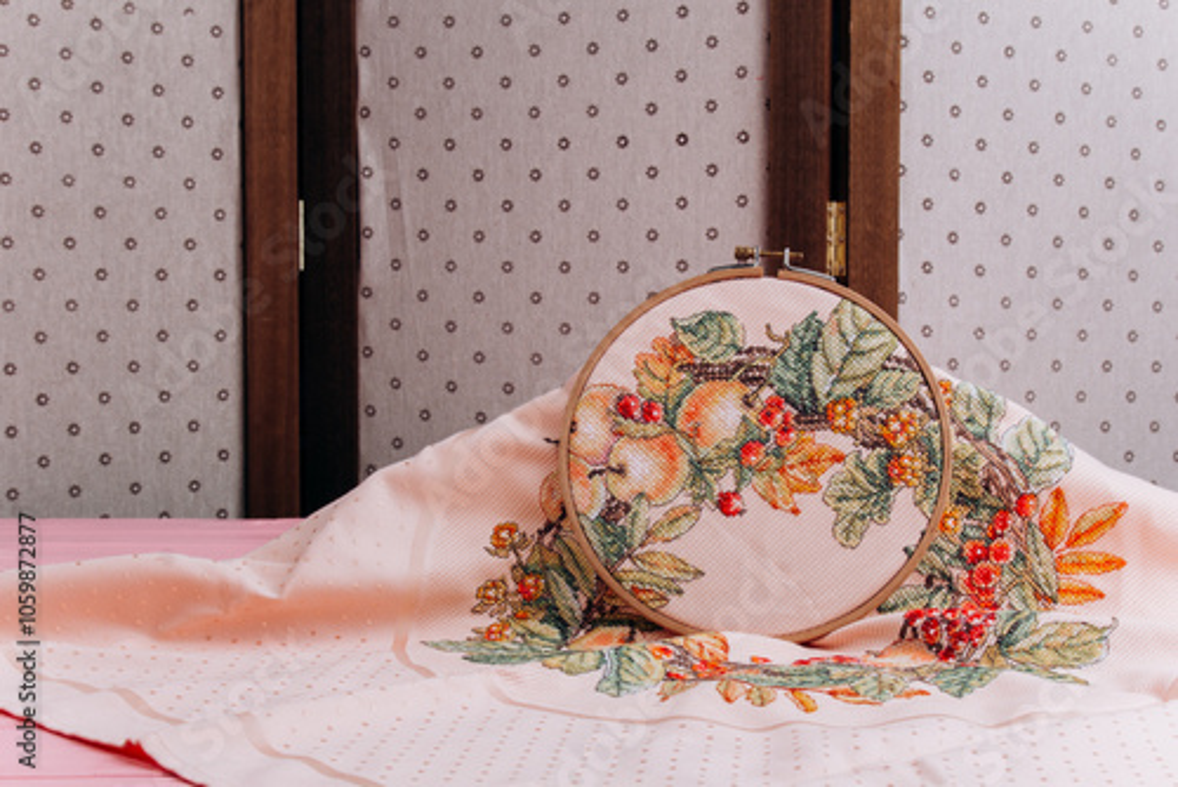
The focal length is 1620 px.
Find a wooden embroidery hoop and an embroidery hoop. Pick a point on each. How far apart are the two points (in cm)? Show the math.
Wooden embroidery hoop: at (790, 288), depth: about 85.0 cm
Embroidery hoop: at (762, 540), depth: about 80.8 cm
Gap in the image plane: about 13.0 cm
Depth gap = 85.0 - 80.8 = 4.2 cm
Total distance = sqrt(gap in the image plane^2 + depth gap^2) = sqrt(13.0^2 + 4.2^2) = 13.7 cm
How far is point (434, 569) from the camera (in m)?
0.829
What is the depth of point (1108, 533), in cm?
84.0
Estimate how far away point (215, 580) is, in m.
0.801
